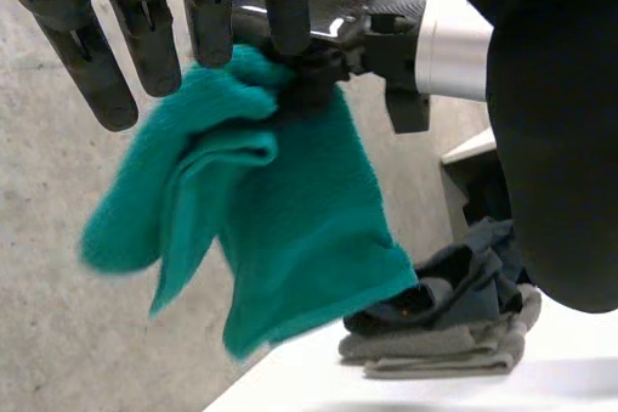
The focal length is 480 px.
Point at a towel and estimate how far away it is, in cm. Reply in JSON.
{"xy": [481, 348], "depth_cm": 55.9}
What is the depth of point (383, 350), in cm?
63.6
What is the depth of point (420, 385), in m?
0.578
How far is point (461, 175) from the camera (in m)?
1.856
